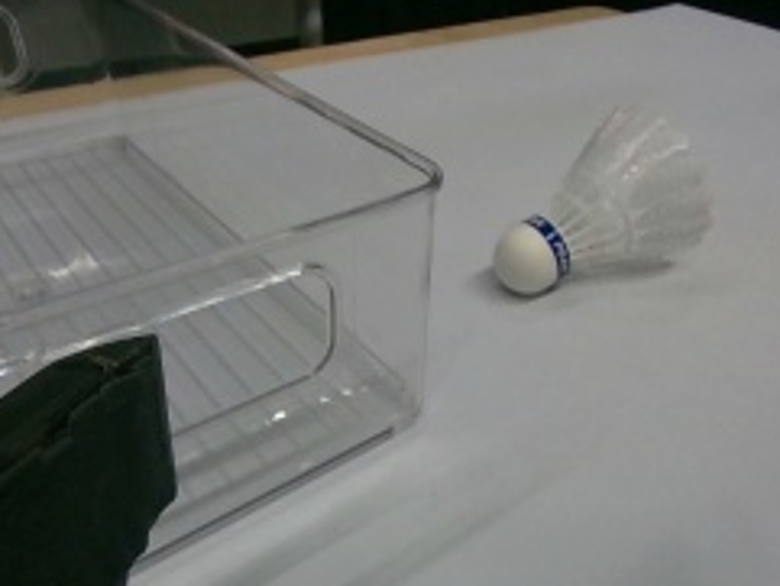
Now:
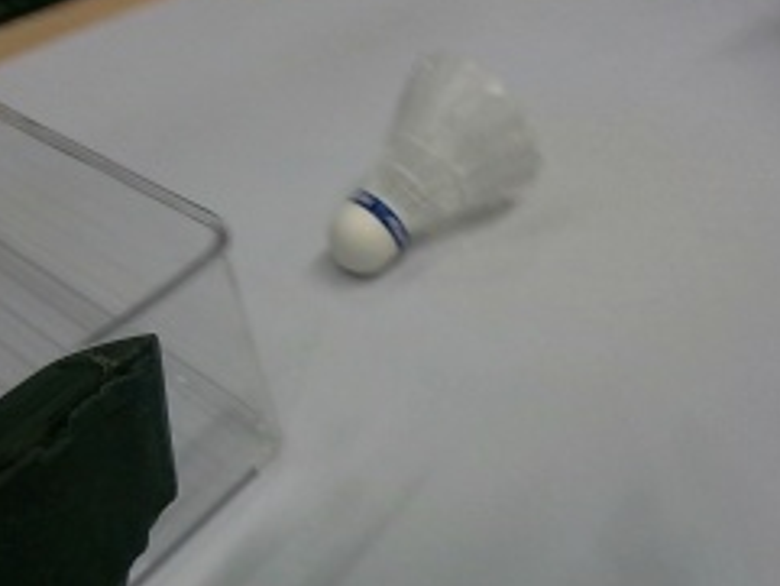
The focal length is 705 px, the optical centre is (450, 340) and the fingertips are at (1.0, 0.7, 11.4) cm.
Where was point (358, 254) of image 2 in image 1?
[519, 273]
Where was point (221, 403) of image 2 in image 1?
[371, 369]
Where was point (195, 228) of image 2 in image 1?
[412, 171]
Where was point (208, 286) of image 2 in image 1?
[406, 219]
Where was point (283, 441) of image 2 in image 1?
[421, 413]
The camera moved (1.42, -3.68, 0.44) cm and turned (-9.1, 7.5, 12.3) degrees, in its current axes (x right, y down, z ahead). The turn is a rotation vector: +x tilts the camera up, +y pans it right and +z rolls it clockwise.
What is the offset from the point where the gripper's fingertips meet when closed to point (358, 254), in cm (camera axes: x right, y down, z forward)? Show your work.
Same point in image 1: (519, 273)
Lens distortion: small
Without the rotation = (519, 273) rotated by (9.1, -7.5, -12.3) degrees = (399, 155)
Disparity in y = 155 - 254 = -99 px
Pixels from centre = 155 - 340 = -185 px
Depth = (focal length * move down - pixels from centre * move ahead) / disparity = (705 * (-3.68) - (-185) * 0.44) / (-99) = (-2594.4 - (-81.4)) / (-99) = -2513 / (-99) = 25.4 cm
Right of the camera = (x - centre x) * depth / focal length = (358 - 450) * 25.4 / 705 = -3.3 cm
Down from the camera = (y - centre y) * depth / focal length = (254 - 340) * 25.4 / 705 = -3.1 cm
Offset = (right, down, depth) - fingertips = (-3.3, -3.1, 25.4) - (1.0, 0.7, 11.4) = (-4.3, -3.8, 14.0) cm
Between the fingers? no
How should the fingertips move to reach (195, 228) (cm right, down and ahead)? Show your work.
Same point in image 1: (412, 171)
Lens distortion: small
Without the rotation = (412, 171) rotated by (9.1, -7.5, -12.3) degrees = (264, 66)
Disparity in y = 66 - 228 = -162 px
Pixels from centre = 66 - 340 = -274 px
Depth = (focal length * move down - pixels from centre * move ahead) / disparity = (705 * (-3.68) - (-274) * 0.44) / (-162) = (-2594.4 - (-120.56)) / (-162) = -2473.84 / (-162) = 15.3 cm
Right of the camera = (x - centre x) * depth / focal length = (195 - 450) * 15.3 / 705 = -5.5 cm
Down from the camera = (y - centre y) * depth / focal length = (228 - 340) * 15.3 / 705 = -2.4 cm
Offset = (right, down, depth) - fingertips = (-5.5, -2.4, 15.3) - (1.0, 0.7, 11.4) = (-6.5, -3.1, 3.9) cm
Between the fingers? no
